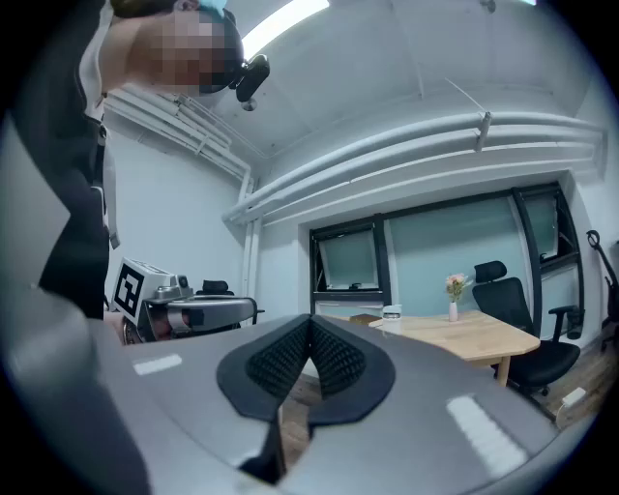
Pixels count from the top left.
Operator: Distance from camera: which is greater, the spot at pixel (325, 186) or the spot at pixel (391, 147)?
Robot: spot at pixel (325, 186)
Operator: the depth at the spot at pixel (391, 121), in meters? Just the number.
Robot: 1.32
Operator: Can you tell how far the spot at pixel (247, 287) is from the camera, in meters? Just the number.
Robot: 1.84
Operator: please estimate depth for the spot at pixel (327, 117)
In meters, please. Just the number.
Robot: 1.72
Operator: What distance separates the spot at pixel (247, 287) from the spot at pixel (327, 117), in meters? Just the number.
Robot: 2.67
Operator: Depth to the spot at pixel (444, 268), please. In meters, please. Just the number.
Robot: 1.17
